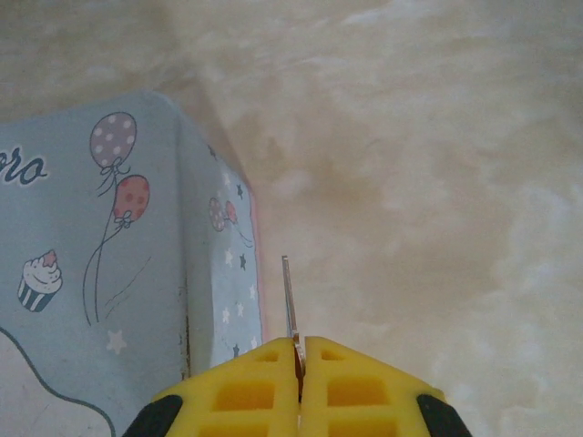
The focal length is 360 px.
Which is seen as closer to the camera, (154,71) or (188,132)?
(188,132)

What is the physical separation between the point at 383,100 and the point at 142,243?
0.129 meters

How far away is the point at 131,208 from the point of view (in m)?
0.094

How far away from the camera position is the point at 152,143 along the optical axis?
0.097 metres

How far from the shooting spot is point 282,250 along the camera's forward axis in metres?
0.163

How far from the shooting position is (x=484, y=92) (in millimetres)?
160

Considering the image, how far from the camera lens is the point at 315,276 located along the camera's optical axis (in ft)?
0.516

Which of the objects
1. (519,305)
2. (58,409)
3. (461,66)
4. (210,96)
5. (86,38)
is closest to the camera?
(58,409)

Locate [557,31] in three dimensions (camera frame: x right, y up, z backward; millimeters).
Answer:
(119, 86, -159)

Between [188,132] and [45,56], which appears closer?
[188,132]

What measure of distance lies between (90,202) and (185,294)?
0.129 ft

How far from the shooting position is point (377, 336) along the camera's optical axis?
146 millimetres

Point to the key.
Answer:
(286, 290)

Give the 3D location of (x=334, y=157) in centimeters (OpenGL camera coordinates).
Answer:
(2.0, 3.1, -16.8)

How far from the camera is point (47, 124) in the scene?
0.358ft

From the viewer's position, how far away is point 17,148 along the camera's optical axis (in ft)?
0.361

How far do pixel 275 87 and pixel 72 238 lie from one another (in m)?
0.124

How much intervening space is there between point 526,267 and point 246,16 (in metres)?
0.186
